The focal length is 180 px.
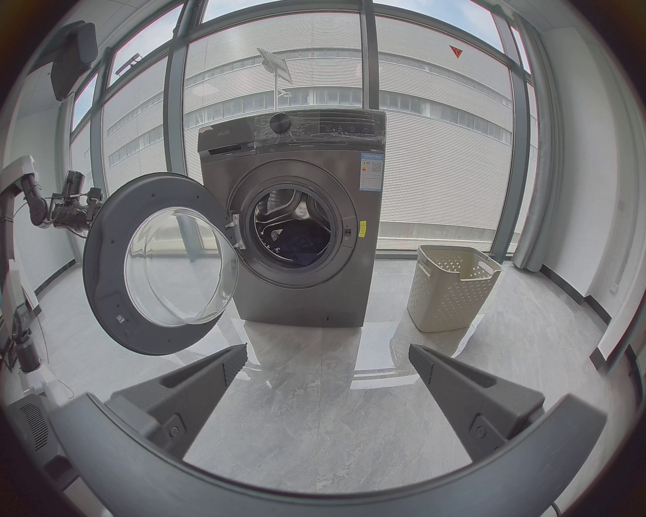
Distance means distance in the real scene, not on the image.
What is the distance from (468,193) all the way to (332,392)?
1.686 m

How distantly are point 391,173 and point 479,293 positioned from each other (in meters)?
0.949

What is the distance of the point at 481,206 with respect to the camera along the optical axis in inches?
46.86

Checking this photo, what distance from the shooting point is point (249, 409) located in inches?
16.99

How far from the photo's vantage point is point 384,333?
73.6cm

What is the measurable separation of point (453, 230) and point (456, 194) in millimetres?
325

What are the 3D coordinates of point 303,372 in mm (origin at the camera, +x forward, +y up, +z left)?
(576, -430, 74)

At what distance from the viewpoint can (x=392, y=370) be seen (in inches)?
22.39

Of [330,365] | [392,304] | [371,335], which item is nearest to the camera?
[330,365]

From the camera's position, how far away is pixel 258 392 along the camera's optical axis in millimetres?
493

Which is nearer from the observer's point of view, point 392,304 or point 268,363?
point 268,363

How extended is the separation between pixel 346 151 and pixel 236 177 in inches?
13.47

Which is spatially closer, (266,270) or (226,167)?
(226,167)

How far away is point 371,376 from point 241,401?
474 millimetres

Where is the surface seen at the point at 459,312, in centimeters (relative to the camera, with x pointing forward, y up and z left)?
(64.2, -24.9, -61.7)

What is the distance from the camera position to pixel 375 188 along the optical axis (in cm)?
48.4

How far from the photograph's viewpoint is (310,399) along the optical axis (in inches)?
19.02

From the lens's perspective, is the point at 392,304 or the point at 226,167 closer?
the point at 226,167

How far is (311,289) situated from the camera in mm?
661

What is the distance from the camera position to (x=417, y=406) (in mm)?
427

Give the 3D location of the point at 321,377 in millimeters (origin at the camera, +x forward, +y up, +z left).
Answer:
(561, -439, 6)

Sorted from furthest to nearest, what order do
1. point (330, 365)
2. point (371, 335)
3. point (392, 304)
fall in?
point (392, 304), point (371, 335), point (330, 365)

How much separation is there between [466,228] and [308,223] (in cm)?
153.5
